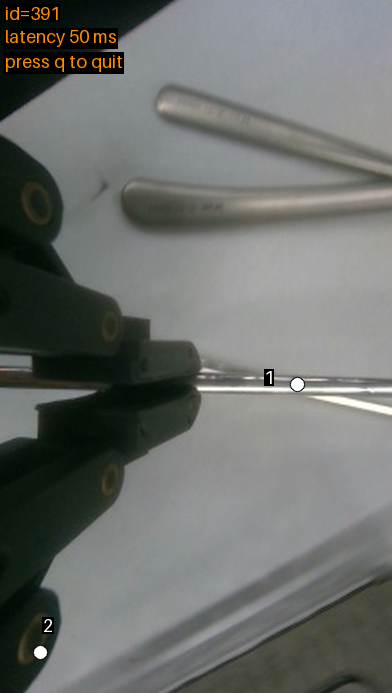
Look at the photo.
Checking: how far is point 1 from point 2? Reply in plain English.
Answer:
120 mm
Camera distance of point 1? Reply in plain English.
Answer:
I'd estimate 150 mm.
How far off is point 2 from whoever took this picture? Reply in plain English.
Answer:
Its depth is about 53 mm.
